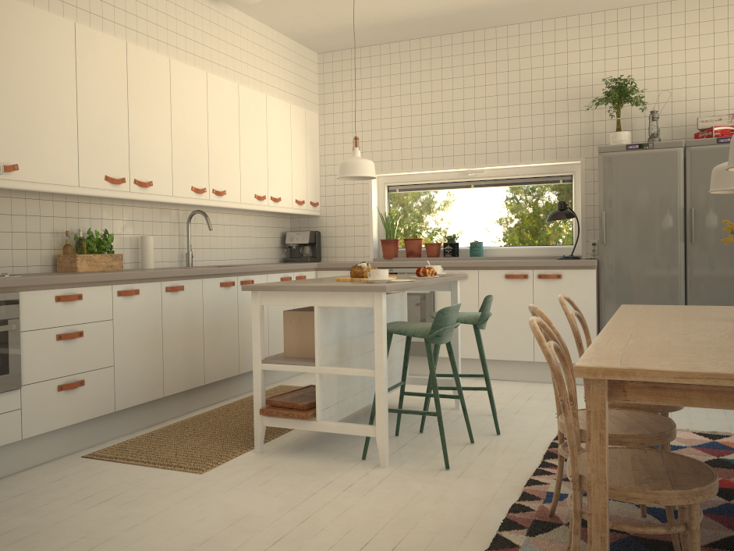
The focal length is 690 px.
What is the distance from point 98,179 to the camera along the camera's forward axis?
13.0 feet

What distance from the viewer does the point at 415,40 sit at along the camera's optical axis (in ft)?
20.0

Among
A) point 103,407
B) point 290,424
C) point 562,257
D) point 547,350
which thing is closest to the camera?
point 547,350

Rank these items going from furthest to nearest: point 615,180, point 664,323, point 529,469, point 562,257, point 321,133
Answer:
point 321,133, point 562,257, point 615,180, point 529,469, point 664,323

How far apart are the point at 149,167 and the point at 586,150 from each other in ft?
11.1

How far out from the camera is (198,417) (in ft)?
14.2

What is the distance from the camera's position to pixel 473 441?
3.66 m

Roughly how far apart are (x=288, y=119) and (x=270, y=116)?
11.8 inches

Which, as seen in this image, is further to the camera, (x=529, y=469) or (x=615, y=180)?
(x=615, y=180)

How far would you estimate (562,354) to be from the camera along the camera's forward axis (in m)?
2.08

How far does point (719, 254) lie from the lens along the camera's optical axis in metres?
4.77

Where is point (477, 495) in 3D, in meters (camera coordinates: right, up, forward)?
(0.46, -0.92, 2.90)

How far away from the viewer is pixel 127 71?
13.7 ft

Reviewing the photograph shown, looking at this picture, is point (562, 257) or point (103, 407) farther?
point (562, 257)

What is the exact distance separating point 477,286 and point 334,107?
2.28 meters

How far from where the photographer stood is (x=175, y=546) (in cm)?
243

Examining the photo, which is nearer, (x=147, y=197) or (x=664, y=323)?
(x=664, y=323)

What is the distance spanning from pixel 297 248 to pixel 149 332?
263cm

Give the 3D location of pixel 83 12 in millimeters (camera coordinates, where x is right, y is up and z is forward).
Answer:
(-1604, 1487, 3862)

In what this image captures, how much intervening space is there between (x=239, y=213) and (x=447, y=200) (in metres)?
1.85

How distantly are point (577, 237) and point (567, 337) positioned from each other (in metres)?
0.87

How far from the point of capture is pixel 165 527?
260 centimetres

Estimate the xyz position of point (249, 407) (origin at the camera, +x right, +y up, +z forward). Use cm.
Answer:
(-77, -87, 456)
